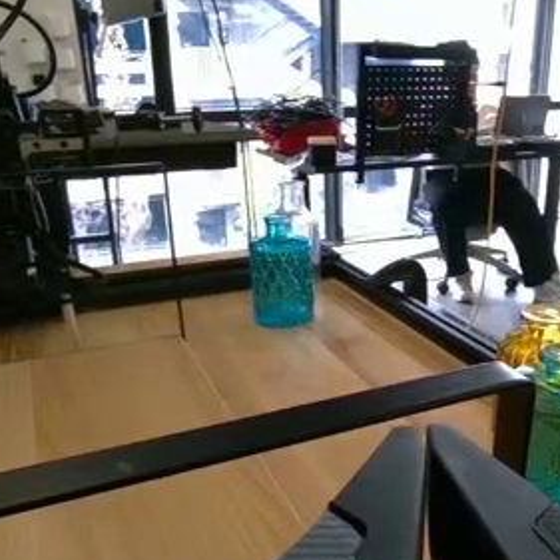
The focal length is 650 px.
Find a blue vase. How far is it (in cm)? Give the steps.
Location: (281, 270)
Opposite edges: (249, 257), (311, 253)
Size in pixels = sqrt((311 - 249)**2 + (257 - 253)**2) = 62 px
Physical size ~ 6.3 cm
Depth = focal length * physical size / size in pixels = 650 * 6.3 / 62 = 66.0 cm
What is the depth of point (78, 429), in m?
0.385
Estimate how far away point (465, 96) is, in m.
2.632
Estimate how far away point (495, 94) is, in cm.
294.3
